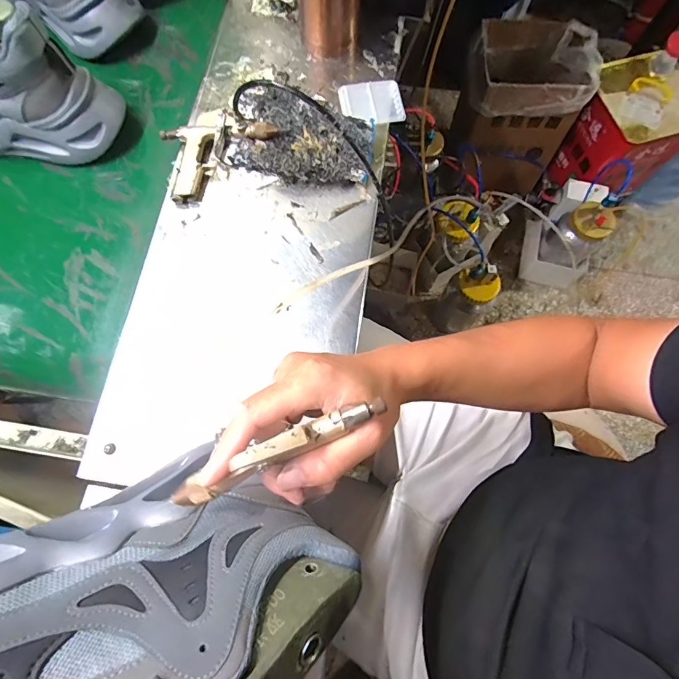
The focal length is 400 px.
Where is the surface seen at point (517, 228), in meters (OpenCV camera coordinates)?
(0.557, -0.347, 1.242)

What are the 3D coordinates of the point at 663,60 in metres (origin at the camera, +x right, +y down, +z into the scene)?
(0.776, -0.669, 0.953)

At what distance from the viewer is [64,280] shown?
1.414ft

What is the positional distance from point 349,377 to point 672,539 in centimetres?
17.8

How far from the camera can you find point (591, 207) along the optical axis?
38.13 inches

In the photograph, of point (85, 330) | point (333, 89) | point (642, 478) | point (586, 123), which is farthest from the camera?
point (586, 123)

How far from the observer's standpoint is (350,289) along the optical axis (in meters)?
0.413

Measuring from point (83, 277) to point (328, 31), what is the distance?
0.402 m

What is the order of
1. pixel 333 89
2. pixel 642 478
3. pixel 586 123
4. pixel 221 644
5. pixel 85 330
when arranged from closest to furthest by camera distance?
pixel 221 644 < pixel 642 478 < pixel 85 330 < pixel 333 89 < pixel 586 123

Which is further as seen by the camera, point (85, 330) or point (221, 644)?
point (85, 330)

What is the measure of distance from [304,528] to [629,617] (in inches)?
6.88

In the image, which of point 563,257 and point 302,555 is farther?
point 563,257

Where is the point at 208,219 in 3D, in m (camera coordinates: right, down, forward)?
(-0.143, -0.132, 0.436)

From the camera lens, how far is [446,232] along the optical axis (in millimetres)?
977

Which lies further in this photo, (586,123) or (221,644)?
(586,123)

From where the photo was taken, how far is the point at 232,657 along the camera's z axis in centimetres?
18.4

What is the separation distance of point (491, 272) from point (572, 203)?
0.368m

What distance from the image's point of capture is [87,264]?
43.7cm

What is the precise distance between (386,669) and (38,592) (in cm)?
38.0

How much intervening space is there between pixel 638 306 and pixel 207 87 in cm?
127.9

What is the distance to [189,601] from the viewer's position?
204 millimetres

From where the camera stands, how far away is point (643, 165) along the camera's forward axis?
1031 millimetres

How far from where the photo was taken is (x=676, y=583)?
18.4cm
